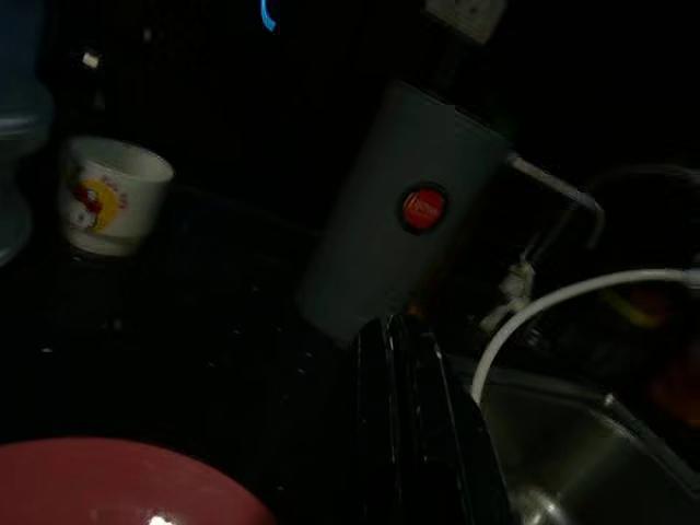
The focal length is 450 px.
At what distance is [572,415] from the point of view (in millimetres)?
550

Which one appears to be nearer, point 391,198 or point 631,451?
point 391,198

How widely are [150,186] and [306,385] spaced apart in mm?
196

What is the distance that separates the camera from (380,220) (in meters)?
0.383

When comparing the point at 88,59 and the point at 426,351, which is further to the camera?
the point at 88,59

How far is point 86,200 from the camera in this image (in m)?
0.335

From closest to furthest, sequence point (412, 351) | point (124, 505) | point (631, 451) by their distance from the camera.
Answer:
point (412, 351) → point (124, 505) → point (631, 451)

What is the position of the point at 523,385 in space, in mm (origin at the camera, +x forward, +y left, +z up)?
(499, -191, -137)

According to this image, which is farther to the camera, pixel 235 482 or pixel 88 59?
pixel 88 59

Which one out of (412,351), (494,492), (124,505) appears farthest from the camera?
(124,505)

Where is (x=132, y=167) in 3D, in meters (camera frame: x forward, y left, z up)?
(0.371, 0.181, 0.078)

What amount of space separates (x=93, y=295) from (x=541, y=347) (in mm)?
584

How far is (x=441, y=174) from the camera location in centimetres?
36.3

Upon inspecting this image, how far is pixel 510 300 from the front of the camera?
1.752 ft

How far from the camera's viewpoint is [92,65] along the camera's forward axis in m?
0.370

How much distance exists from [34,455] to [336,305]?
0.252 meters

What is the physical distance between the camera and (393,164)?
36.9 cm

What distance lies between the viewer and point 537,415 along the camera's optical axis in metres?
0.529

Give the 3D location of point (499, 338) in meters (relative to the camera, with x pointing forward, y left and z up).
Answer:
(0.421, -0.138, -0.071)

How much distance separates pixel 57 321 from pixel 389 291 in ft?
0.835

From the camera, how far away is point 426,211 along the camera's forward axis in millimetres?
374

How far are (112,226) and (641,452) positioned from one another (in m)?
0.613

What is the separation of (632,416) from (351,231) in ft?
1.461
